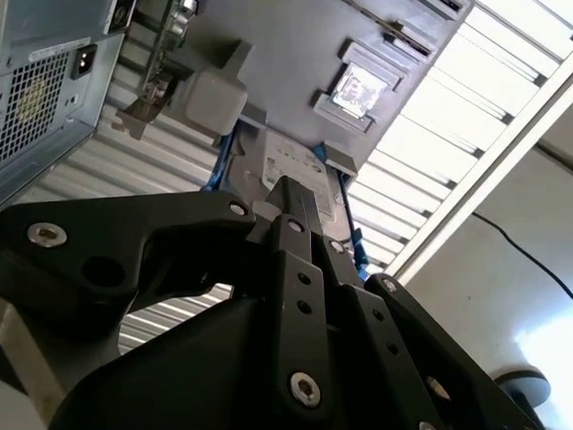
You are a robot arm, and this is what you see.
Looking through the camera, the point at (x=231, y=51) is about 32.0cm away.
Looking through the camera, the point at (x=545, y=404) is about 200.3cm away.
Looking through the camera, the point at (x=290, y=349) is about 6.9cm away.
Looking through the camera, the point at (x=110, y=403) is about 5.3cm away.
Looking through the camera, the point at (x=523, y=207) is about 131.4cm away.
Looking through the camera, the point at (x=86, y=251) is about 7.1cm away.
